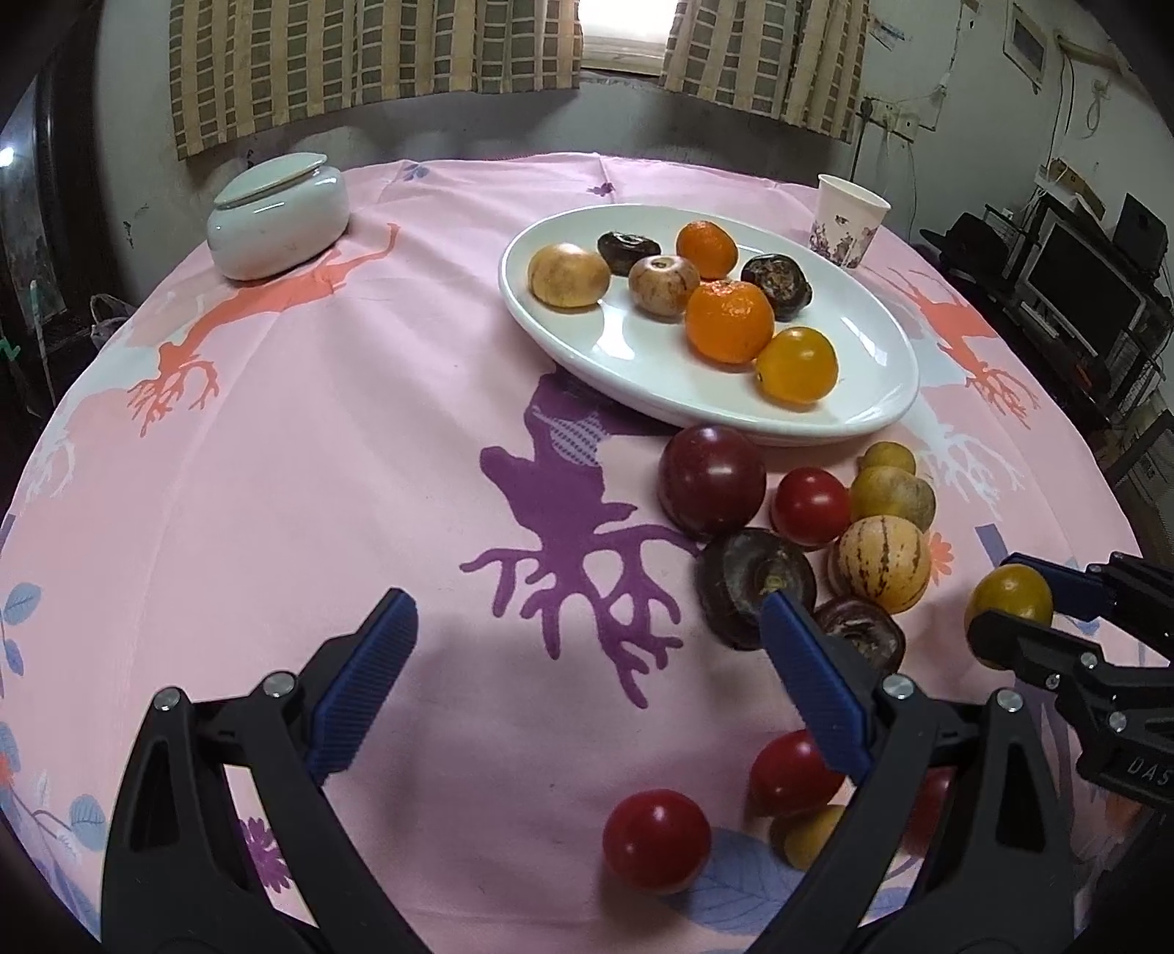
<question>Keeping the white plate located at (x=637, y=359) where it is, which way must the white jar be moved to reach it, right or left?</question>
<answer>right</answer>
<question>If the tan fruit located at (x=882, y=555) were picked up and set down at the white plate located at (x=637, y=359), which way would it have moved across the image: left or right?</question>
<answer>left</answer>
<question>On screen, is the tan fruit located at (x=882, y=555) positioned down or up compared with the white jar?</question>
<answer>down</answer>
<question>Does the dark fruit located at (x=711, y=478) measure under 2 centimetres across? Yes or no?</question>
<answer>no</answer>
<question>From the camera's view, to reach the white jar, which way must the dark fruit located at (x=711, y=478) travel horizontally?</question>
<answer>left</answer>
<question>When the white plate located at (x=637, y=359) is moved over to the tan fruit located at (x=882, y=555), does it end up farther from the camera or closer to it?</question>
<answer>closer</answer>
